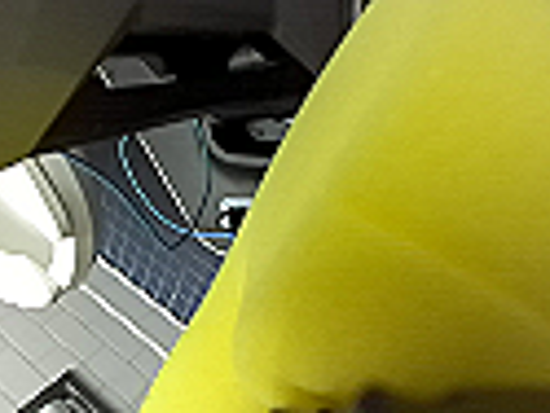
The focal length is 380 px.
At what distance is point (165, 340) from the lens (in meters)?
1.022

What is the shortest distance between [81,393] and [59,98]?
0.968m

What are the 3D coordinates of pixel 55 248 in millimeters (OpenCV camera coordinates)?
(-359, 68, 606)

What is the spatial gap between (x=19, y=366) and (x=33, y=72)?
1.021 meters

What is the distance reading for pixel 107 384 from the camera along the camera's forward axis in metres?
0.907

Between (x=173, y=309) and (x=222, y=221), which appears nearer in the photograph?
(x=222, y=221)

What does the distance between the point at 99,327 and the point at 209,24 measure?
994 millimetres

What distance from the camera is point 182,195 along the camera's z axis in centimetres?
53.0

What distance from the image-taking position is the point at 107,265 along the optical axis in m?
1.123

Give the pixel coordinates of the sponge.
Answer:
(446,221)

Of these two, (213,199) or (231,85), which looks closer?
(231,85)

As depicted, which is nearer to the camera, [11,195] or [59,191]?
[59,191]

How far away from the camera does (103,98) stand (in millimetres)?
151

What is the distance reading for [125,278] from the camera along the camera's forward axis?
110.8 cm

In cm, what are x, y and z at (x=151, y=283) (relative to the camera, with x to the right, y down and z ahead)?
(-34.7, 21.7, 106.2)

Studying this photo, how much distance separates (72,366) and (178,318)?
287 millimetres

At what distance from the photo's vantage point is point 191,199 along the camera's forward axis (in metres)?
0.525

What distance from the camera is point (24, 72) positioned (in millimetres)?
104
